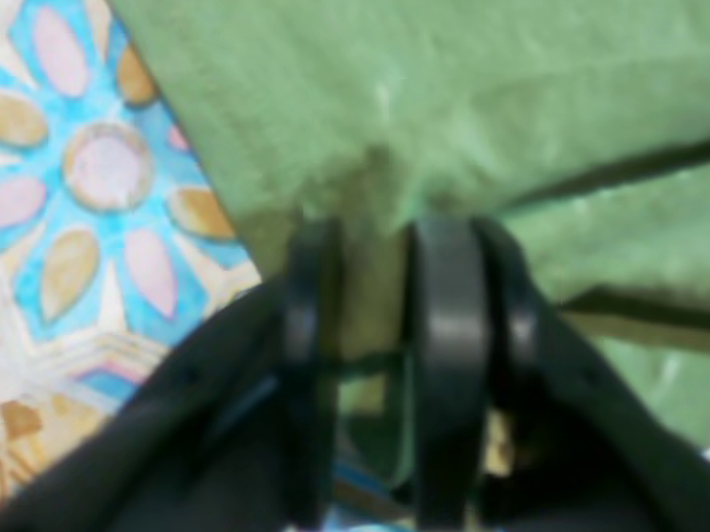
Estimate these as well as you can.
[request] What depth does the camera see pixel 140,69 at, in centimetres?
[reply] 14.8 cm
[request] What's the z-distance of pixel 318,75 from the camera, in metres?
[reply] 0.144 m
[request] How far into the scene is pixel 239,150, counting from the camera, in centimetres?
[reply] 14.4 cm
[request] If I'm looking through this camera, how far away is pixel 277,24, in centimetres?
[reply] 14.8 cm
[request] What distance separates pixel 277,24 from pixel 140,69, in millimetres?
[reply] 28 mm
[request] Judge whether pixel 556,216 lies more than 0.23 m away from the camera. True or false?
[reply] false
